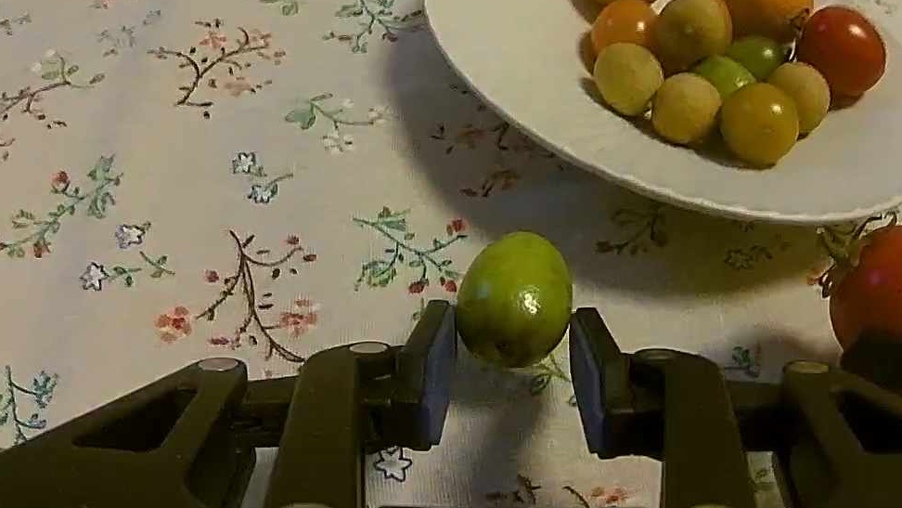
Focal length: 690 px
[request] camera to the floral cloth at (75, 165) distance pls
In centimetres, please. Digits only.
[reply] 20.3
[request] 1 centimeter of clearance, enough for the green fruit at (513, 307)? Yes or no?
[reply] No.
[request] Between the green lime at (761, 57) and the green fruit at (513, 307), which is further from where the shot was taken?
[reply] green lime
